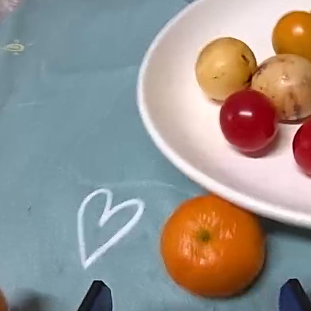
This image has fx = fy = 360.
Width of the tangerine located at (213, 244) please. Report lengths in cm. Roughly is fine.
5 centimeters
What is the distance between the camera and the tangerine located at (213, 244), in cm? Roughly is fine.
14 centimeters
